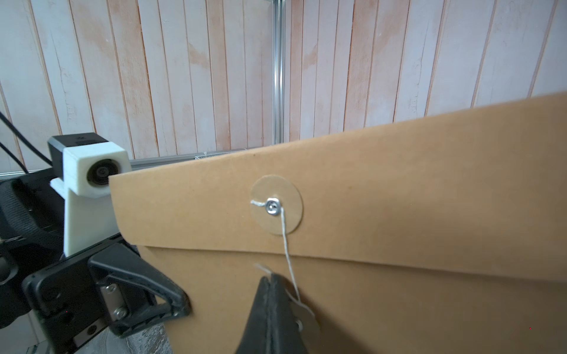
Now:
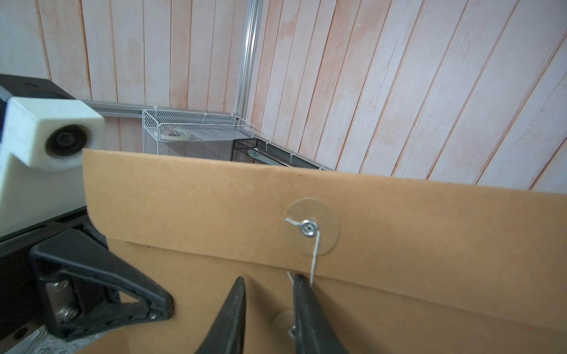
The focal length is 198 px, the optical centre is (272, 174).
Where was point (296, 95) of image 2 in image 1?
[328, 115]
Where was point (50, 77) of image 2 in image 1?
[131, 146]
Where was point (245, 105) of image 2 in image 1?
[282, 135]
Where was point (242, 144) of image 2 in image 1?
hidden
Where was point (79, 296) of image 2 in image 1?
moved
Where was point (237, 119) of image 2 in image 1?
hidden
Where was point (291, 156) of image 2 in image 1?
hidden
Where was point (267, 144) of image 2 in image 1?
hidden
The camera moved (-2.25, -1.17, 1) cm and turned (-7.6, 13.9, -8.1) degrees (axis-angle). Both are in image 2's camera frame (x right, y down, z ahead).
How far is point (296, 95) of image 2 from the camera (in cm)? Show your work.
Match in image 1: (328, 115)
Lens distortion: small
Without the rotation = (328, 115) rotated by (7.6, -13.9, 8.1) degrees = (290, 94)
Disparity in x = 290 - 296 = -6 px, too small to triangulate
Depth ≈ 66.9 cm
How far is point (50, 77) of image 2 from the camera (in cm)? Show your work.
Match in image 1: (131, 146)
Lens distortion: small, but non-square pixels can throw off triangulation
Depth ≈ 43.4 cm
